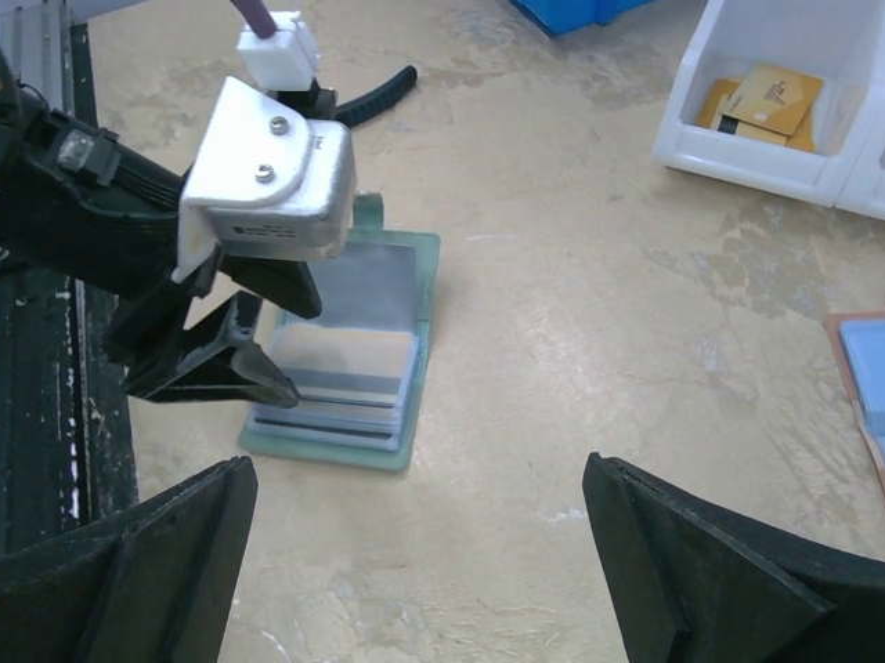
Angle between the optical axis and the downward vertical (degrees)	32 degrees
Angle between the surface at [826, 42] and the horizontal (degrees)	89 degrees
